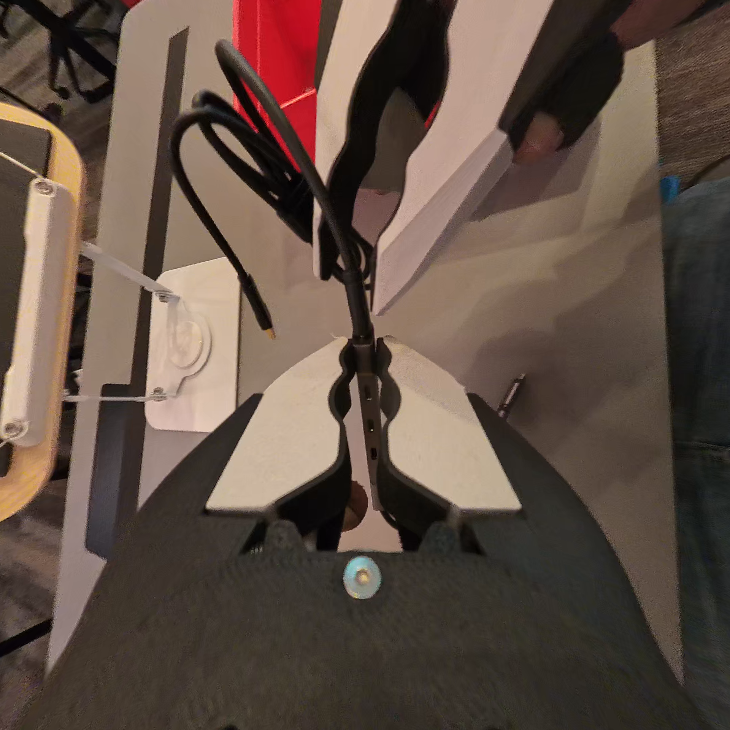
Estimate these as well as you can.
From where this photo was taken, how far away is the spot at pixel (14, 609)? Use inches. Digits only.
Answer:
70.7
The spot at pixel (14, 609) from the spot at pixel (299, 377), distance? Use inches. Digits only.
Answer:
118.4
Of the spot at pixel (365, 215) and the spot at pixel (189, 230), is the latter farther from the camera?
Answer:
Yes.
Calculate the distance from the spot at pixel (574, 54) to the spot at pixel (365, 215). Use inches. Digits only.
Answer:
10.9
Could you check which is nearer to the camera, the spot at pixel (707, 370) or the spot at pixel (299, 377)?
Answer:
spot at pixel (299, 377)
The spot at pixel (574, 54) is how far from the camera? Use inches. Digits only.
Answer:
2.8
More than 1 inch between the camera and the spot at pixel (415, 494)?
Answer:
Yes.
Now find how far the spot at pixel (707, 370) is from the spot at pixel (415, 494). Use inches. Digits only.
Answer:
12.3
